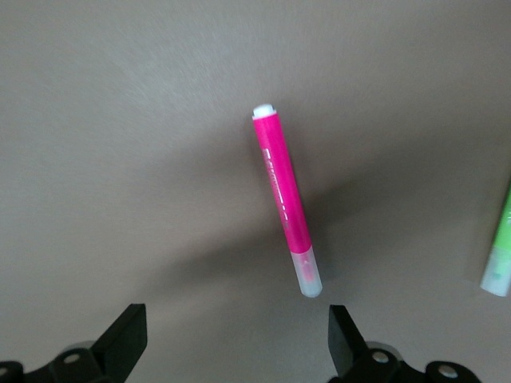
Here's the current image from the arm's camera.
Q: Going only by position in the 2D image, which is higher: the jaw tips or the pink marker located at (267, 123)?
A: the pink marker located at (267, 123)
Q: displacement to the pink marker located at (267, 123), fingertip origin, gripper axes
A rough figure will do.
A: right: 2 centimetres, then up: 10 centimetres, then forward: 3 centimetres
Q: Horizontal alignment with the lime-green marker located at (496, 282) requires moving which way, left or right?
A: right
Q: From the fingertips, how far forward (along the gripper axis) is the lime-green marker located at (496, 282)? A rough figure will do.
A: approx. 7 centimetres
